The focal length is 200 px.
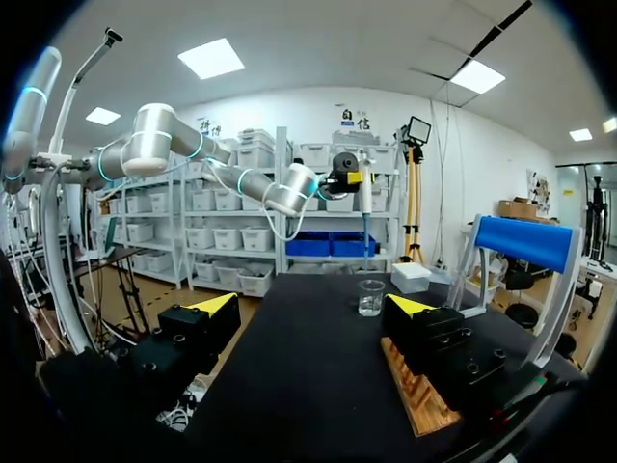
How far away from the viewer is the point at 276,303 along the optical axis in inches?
21.63

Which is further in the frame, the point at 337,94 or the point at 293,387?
the point at 337,94

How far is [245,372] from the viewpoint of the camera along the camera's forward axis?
10.65 inches

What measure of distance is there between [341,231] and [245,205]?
1152 mm

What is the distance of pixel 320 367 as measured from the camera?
302mm

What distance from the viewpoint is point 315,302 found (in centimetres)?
56.6

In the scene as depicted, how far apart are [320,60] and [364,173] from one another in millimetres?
2109

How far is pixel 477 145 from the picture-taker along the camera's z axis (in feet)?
7.301

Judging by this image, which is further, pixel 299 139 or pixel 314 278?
pixel 299 139

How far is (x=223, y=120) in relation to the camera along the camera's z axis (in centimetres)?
236.8

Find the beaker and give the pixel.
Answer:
(371, 298)

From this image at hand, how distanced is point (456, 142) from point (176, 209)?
403.0 centimetres

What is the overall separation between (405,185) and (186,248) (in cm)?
245.1

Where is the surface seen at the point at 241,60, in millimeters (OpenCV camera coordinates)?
(-776, -1802, 1568)

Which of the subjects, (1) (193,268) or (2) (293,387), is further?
(1) (193,268)

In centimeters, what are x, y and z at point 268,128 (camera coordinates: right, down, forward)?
(-56.7, -124.1, 235.9)

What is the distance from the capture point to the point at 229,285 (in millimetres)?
2039

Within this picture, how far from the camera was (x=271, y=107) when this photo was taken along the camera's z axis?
2.325 metres
